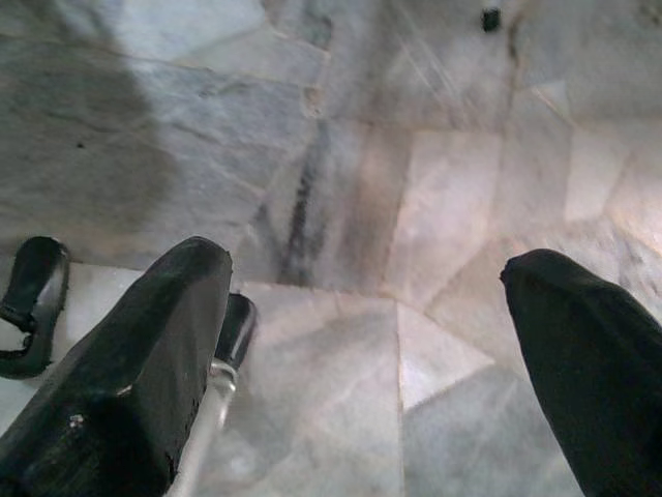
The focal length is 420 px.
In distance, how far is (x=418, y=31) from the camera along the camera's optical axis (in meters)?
0.680

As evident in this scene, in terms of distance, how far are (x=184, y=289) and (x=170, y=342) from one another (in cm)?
1.0

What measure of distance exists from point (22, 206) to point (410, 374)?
0.630 metres

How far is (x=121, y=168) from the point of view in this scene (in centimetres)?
61.7

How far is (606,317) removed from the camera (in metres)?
0.068

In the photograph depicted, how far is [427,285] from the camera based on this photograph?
67.4 centimetres

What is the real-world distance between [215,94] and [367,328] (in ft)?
1.407

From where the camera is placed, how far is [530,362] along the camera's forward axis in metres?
0.091

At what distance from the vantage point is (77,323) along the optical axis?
0.608 metres

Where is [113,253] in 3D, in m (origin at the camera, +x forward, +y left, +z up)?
(0.615, 0.319, -0.012)

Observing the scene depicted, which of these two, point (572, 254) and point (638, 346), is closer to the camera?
point (638, 346)

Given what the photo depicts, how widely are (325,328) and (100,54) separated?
1.737 feet

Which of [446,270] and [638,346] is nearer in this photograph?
[638,346]

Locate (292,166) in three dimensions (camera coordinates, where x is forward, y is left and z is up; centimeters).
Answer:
(64.9, 5.9, 12.2)

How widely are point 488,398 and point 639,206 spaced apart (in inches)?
17.06

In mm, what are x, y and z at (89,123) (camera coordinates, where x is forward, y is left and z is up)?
(613, 353, 178)

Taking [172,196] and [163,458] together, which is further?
[172,196]

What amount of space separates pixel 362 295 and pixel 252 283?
17.1 centimetres

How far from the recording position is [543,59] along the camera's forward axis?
71.3cm

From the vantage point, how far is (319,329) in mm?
650

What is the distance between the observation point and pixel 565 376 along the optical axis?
7.7cm
